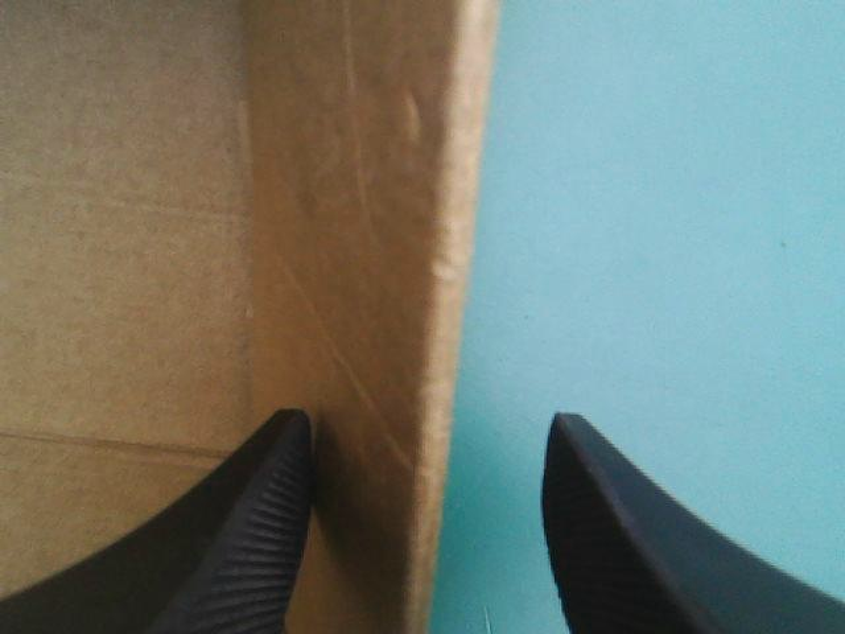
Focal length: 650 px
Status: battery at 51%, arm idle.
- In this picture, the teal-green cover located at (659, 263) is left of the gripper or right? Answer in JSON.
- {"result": "right"}
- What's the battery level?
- The battery is at 51%.
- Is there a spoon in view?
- No, there's no spoon.
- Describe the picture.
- Two dark ridged gripper fingers sit on either side of the wall of a brown, cardboard-like container, with a plain blue-green surface to the right.
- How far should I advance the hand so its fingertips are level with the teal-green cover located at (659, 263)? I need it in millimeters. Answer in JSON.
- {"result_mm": 110}
